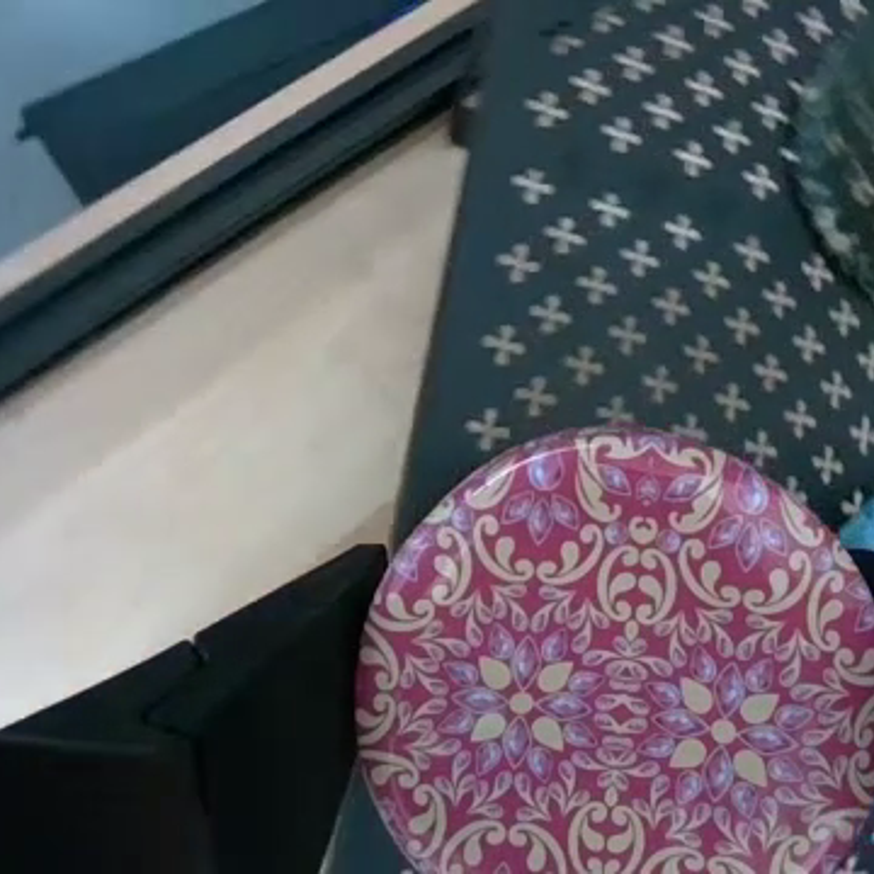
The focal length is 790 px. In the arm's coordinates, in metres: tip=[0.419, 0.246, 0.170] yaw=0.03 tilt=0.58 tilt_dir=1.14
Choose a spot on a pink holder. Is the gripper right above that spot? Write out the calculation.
Pink holder: pixel (625, 654)
Where the gripper would land: (609, 582)
Gap right in the image ≈ -0.006 m (measured parallel to the ground, though from here the point appears right of the landing spot)
Gap up in the image ≈ -0.007 m
Image right, in the arm's axes = (cos(yaw), sin(yaw)) = (cos(0.03), sin(0.03)) = (1.000, 0.030)
Image up, in the arm's axes = (-sin(yaw), cos(yaw)) = (-0.030, 1.000)
Move = gap right × image right + gap up × image up = -0.006 × (1.000, 0.030) + (-0.007) × (-0.030, 1.000) = (-0.006, -0.007) m
Goal = tip + move = (0.419, 0.246) + (-0.006, -0.007) = (0.413, 0.239) m
Length of the move = √((-0.006)² + (-0.007)²) = 0.009 m
Lined up (within 0.02 m)? 0.009 < 0.02, so yes
